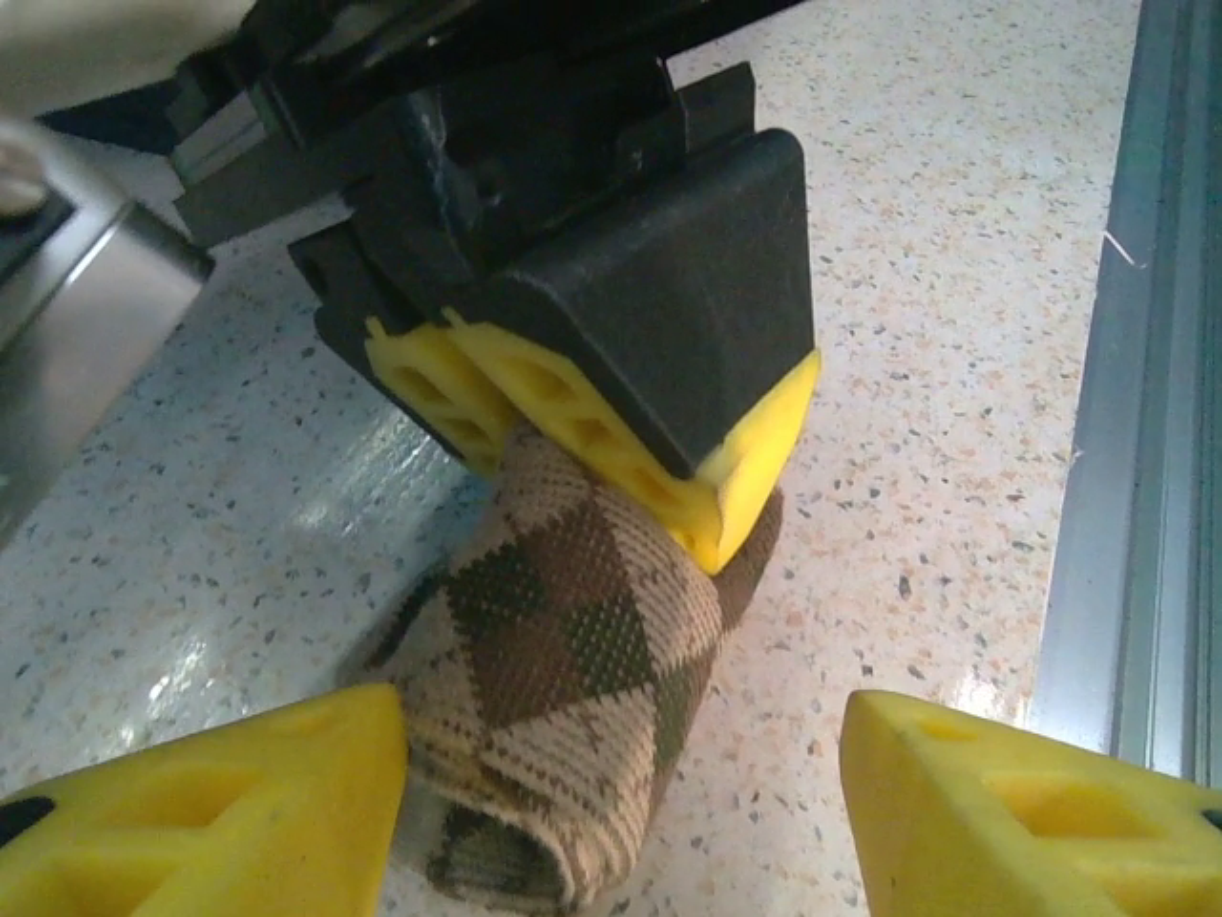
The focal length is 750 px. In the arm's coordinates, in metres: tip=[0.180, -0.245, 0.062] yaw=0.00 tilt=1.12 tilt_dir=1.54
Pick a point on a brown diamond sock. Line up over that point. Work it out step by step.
Brown diamond sock: pixel (556, 709)
Spot straight below the gripper: (619, 738)
Gap right in the image ≈ -0.008 m
Gap up in the image ≈ 0.003 m
Image right, in the arm's axes = (cos(yaw), sin(yaw)) = (cos(0.00), sin(0.00)) = (1.000, 0.000)
Image up, in the arm's axes = (-sin(yaw), cos(yaw)) = (0.000, 1.000)
Move = gap right * image right + gap up * image up = -0.008 * (1.000, 0.000) + 0.003 * (0.000, 1.000) = (-0.008, 0.003) m
New position = tip + move = (0.180, -0.245) + (-0.008, 0.003) = (0.172, -0.242) m
Distance to move = sqrt((-0.008)^2 + 0.003^2) = 0.009 m
Lined up already (within 0.02 m)? 0.009 < 0.02, so yes
